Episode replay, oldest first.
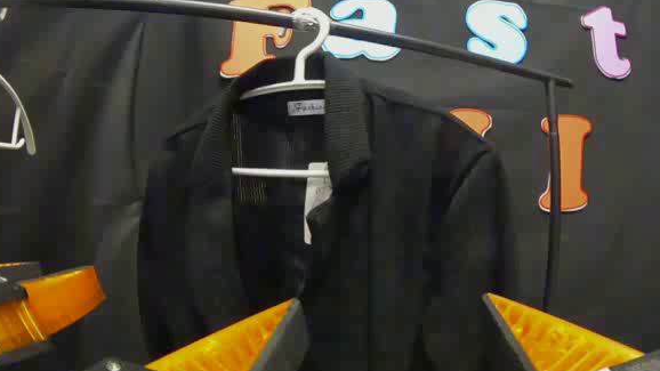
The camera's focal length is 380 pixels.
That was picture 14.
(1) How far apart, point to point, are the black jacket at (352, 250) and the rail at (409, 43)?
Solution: roughly 28.7 cm
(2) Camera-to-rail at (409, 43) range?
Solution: roughly 40.9 cm
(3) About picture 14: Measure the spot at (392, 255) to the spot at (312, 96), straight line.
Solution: roughly 19.5 cm
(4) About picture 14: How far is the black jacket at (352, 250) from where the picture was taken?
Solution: roughly 32.2 cm
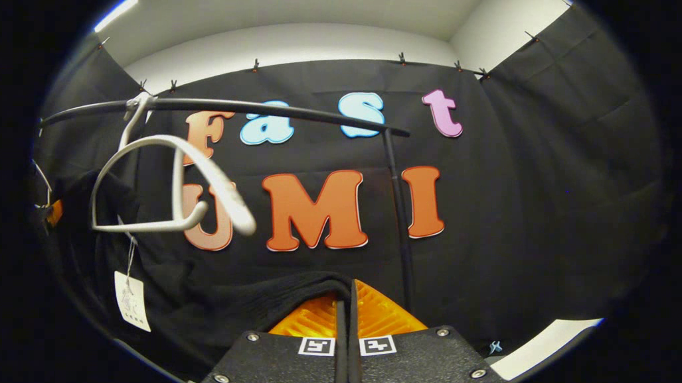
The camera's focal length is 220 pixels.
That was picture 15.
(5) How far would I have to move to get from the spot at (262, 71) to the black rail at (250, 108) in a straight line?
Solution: roughly 96.1 cm
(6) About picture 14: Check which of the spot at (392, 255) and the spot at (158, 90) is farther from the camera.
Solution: the spot at (158, 90)
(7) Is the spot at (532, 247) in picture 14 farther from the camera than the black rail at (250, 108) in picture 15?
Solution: yes
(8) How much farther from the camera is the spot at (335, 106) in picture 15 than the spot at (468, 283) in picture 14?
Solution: 57.6 cm
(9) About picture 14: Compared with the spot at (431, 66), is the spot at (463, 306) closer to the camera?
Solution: yes
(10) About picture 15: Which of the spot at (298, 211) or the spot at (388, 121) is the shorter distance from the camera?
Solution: the spot at (298, 211)
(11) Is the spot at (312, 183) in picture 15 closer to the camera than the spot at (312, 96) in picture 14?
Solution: no
